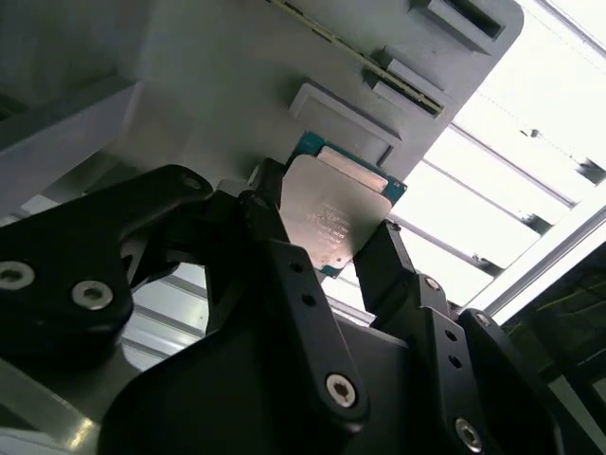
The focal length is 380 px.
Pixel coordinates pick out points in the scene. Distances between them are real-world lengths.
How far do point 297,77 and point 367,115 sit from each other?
0.04 m

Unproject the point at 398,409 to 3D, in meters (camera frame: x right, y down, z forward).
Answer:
(0.019, 0.036, 0.072)

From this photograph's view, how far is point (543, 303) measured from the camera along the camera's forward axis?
52.16 inches

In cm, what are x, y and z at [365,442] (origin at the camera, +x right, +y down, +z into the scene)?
(1.1, 3.6, 6.2)

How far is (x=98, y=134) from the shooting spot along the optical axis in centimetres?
16.4

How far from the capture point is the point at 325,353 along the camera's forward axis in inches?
2.60

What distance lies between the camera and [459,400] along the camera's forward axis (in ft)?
0.24

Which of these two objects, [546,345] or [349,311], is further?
[546,345]

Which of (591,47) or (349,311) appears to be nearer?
(591,47)

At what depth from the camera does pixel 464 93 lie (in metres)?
0.18

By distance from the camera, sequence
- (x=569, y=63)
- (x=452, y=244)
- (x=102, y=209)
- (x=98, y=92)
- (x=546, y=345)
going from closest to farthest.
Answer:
1. (x=102, y=209)
2. (x=98, y=92)
3. (x=569, y=63)
4. (x=452, y=244)
5. (x=546, y=345)

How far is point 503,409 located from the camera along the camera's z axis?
0.09m

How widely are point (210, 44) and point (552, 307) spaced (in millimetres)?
1548

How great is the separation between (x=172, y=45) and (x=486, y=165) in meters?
0.17

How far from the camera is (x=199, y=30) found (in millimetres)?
170

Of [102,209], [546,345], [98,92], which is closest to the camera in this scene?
[102,209]

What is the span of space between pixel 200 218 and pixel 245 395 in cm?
5.2

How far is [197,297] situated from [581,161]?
0.830ft

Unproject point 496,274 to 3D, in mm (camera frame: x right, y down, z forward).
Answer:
(131, 33, 250)

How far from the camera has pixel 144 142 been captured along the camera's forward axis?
7.81 inches

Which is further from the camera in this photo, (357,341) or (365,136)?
(365,136)

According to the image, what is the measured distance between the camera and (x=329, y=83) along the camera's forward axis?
181 millimetres

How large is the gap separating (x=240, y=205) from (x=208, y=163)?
4.21 inches
